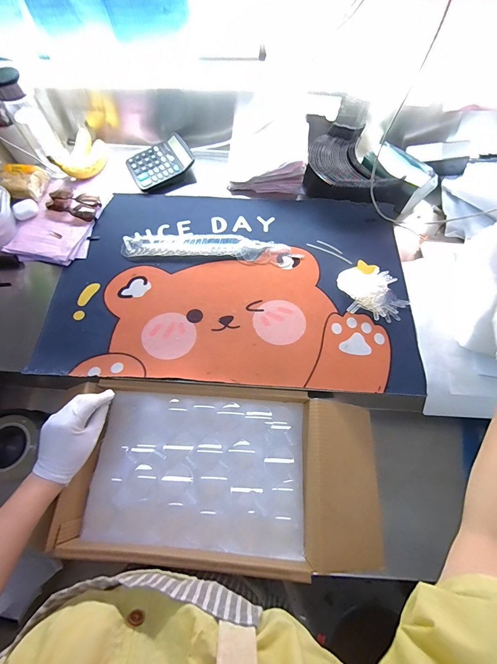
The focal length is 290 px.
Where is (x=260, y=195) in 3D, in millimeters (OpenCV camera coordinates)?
(29, -323, 700)

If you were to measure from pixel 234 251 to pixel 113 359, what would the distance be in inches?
12.28

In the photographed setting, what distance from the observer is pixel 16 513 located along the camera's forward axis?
0.38m

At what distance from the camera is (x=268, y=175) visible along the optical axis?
2.141 ft

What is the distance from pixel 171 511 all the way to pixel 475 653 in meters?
0.43

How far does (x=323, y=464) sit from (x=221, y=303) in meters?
0.33

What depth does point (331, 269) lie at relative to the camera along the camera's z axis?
602 millimetres

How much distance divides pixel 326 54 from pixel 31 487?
91.1 cm

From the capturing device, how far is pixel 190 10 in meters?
0.53

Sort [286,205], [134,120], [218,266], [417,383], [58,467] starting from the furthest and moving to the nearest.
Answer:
[134,120] > [286,205] > [218,266] > [417,383] > [58,467]

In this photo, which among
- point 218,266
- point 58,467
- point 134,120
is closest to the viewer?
point 58,467

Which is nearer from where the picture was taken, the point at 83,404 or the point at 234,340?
the point at 83,404

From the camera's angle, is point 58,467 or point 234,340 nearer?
point 58,467

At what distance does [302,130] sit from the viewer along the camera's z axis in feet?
2.36

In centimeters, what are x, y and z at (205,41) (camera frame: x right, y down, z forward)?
(-8.3, -56.3, 57.1)

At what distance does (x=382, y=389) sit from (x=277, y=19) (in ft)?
2.27

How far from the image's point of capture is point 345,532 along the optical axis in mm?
436

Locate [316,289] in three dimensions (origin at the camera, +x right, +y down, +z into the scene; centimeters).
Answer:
(13.4, -8.3, 58.4)

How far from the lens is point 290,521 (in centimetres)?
48.4

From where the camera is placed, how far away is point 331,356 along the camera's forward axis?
0.53 metres

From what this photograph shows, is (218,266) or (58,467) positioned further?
(218,266)

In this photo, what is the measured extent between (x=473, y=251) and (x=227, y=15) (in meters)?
0.64

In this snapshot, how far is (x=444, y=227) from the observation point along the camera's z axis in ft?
2.13
